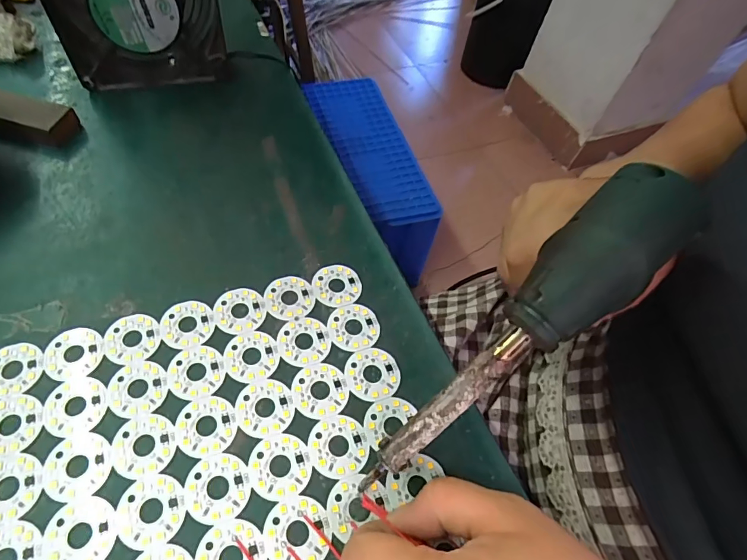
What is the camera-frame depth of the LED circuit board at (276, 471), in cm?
21.7
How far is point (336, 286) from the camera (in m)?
0.275
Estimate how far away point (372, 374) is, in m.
0.244
